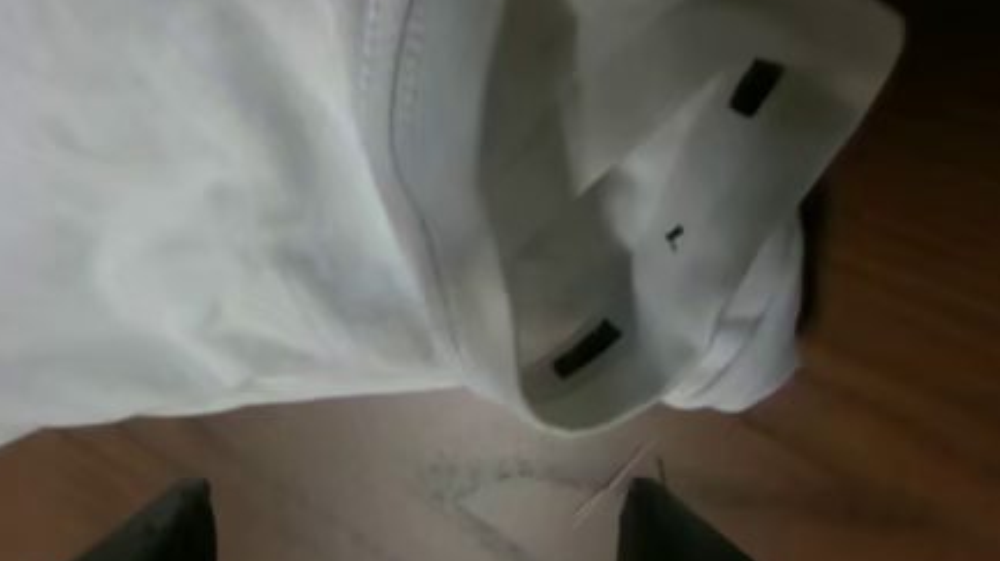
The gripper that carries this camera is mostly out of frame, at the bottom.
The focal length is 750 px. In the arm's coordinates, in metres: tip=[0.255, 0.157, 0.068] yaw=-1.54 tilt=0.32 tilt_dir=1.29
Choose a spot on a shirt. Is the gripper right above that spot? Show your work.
Shirt: at (148, 151)
Going straight down, the gripper lands at: (488, 390)
Gap right in the picture ≈ -0.065 m
Gap up in the picture ≈ 0.038 m
Picture right, in the arm's axes = (cos(yaw), sin(yaw)) = (cos(-1.54), sin(-1.54)) = (0.031, -1.000)
Picture up, in the arm's axes = (-sin(yaw), cos(yaw)) = (1.000, 0.031)
Move = gap right × picture right + gap up × picture up = -0.065 × (0.031, -1.000) + 0.038 × (1.000, 0.031) = (0.036, 0.066) m
New position = tip + move = (0.255, 0.157) + (0.036, 0.066) = (0.291, 0.223) m
Distance to move = √(0.036² + 0.066²) = 0.075 m
Lined up (within 0.02 m)? 0.075 ≥ 0.02, so no
